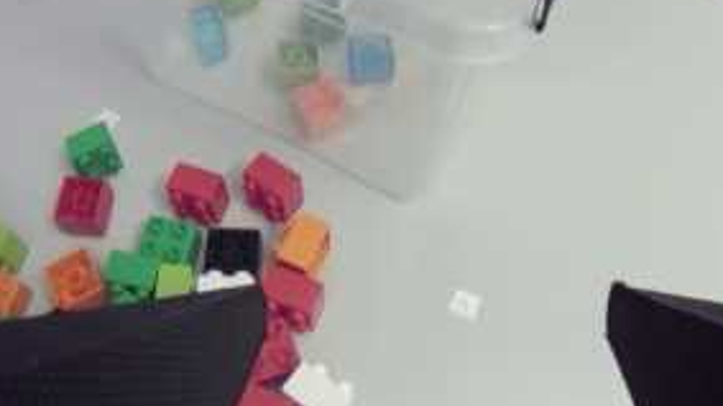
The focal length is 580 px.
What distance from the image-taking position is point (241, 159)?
1.271 feet

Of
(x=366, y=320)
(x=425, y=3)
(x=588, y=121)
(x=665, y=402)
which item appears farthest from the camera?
(x=588, y=121)

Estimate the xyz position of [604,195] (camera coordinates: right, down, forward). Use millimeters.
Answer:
(170, -4, 384)

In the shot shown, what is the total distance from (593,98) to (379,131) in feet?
0.70

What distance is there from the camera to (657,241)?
36.6cm

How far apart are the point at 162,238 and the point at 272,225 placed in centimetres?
7.0

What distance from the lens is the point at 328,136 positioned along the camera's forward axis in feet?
1.16

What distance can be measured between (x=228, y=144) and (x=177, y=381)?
1.075 feet

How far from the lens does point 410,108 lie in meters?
0.28

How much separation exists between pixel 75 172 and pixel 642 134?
425mm

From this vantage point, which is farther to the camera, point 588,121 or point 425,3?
point 588,121

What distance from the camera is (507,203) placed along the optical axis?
379 millimetres

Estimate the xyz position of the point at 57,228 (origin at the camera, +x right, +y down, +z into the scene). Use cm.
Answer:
(-20.5, 2.1, 35.3)

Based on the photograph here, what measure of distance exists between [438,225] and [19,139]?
0.32 m

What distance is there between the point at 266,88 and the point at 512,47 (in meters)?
0.17

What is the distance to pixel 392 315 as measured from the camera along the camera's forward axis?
337 millimetres

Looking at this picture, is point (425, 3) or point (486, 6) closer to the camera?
point (425, 3)

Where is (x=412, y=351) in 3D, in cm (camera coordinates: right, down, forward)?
(2.8, 8.5, 32.6)

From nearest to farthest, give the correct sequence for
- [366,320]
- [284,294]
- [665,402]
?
[665,402] < [284,294] < [366,320]

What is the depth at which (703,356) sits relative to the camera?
0.217 ft

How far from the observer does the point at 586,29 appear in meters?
0.47

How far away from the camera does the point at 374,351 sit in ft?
1.07

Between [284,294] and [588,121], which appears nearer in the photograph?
[284,294]
